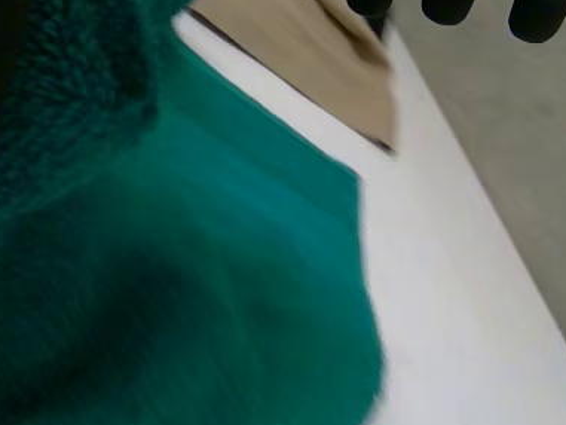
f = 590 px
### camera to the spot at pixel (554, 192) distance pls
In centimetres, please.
61.6 centimeters

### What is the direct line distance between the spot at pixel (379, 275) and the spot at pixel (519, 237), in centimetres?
32.3 centimeters

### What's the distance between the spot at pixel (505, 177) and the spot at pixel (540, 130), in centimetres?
6.3 centimeters

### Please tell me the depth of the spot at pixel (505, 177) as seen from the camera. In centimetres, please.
66.3 centimeters

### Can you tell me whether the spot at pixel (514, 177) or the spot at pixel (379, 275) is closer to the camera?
the spot at pixel (379, 275)

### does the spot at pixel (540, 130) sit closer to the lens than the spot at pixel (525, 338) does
no

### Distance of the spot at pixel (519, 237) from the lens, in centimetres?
63.1 centimeters

